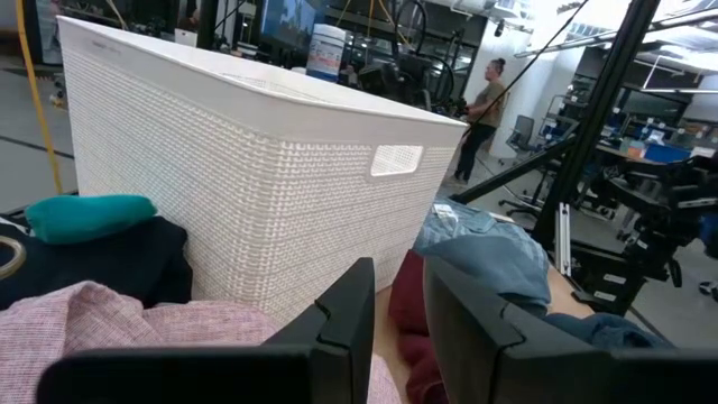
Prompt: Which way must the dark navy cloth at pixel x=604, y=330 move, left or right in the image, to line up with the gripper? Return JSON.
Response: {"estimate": "left"}

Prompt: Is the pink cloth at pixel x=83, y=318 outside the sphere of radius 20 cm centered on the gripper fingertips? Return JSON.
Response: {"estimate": false}

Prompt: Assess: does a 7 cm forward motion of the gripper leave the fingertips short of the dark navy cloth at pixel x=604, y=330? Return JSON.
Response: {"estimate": true}

